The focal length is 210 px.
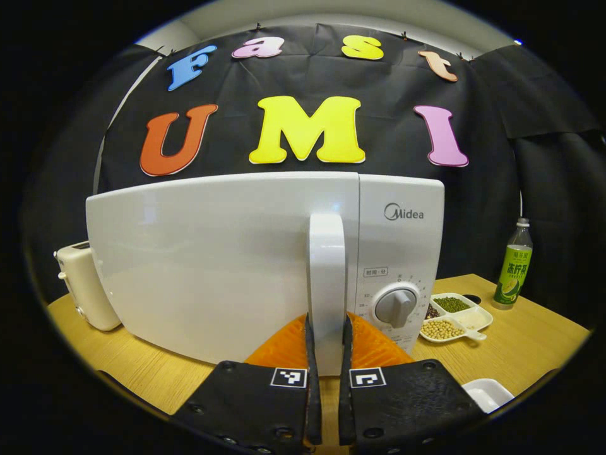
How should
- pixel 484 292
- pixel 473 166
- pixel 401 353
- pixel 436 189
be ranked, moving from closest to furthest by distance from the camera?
1. pixel 401 353
2. pixel 436 189
3. pixel 484 292
4. pixel 473 166

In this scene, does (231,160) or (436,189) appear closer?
(436,189)

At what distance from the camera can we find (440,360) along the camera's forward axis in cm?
15.9

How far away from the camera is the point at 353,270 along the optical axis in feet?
0.434

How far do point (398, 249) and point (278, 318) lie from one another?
0.107 metres

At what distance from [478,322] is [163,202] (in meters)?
0.441

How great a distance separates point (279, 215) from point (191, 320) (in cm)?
14.4

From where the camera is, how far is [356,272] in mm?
132

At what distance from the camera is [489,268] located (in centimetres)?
49.1

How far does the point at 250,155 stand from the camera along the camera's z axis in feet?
1.788

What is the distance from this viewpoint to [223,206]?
0.129m

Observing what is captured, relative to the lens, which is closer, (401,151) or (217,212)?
(217,212)

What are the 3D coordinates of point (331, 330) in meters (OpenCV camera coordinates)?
(0.015, 0.071, 0.106)

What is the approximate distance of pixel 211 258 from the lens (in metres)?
0.137

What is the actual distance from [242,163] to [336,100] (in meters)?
0.379

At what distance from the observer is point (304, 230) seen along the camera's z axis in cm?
12.8

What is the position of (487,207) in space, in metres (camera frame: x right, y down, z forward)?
(0.632, -0.085, 0.481)

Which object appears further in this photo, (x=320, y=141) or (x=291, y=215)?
(x=320, y=141)

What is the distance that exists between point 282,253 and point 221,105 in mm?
693

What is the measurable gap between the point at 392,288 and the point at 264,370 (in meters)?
0.109

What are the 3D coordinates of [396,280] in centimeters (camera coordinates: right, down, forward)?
(6.8, 4.5, 13.3)

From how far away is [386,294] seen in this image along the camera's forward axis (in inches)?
5.20

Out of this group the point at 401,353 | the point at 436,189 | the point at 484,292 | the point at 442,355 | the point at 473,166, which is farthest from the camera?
the point at 473,166
